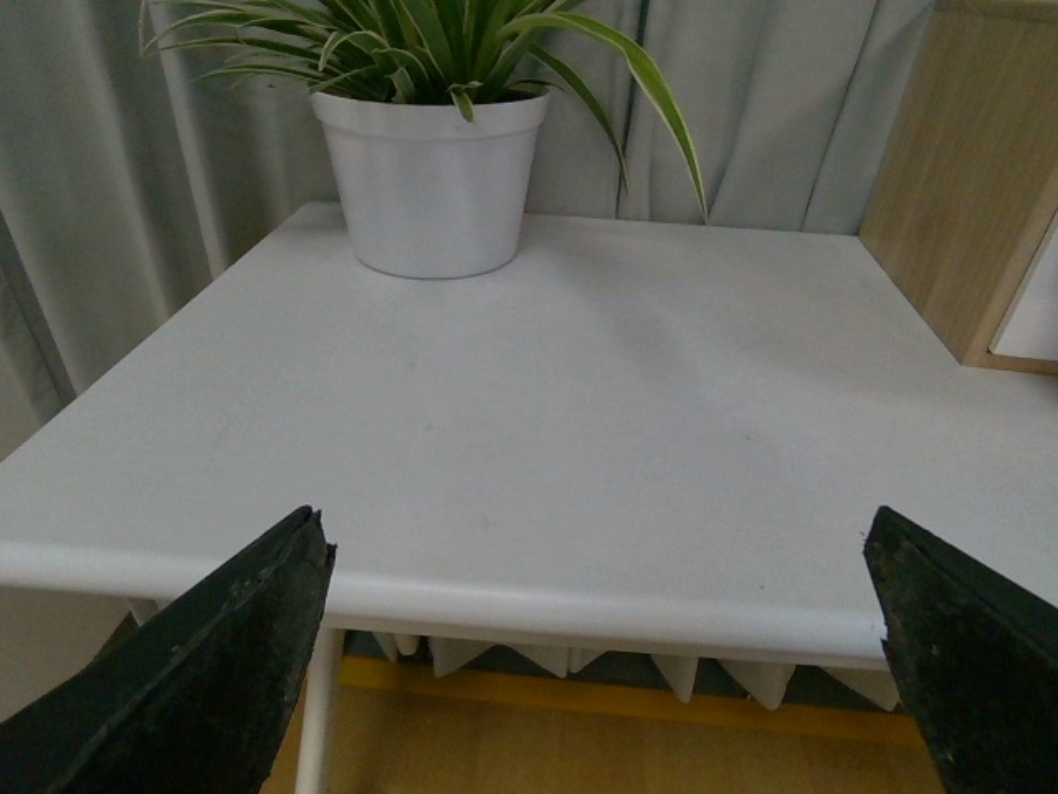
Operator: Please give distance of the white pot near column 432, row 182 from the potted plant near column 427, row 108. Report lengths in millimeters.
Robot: 55 mm
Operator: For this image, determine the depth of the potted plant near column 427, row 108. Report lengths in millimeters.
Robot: 430 mm
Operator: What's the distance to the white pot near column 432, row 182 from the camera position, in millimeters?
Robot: 472 mm
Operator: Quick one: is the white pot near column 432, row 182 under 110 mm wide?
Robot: no
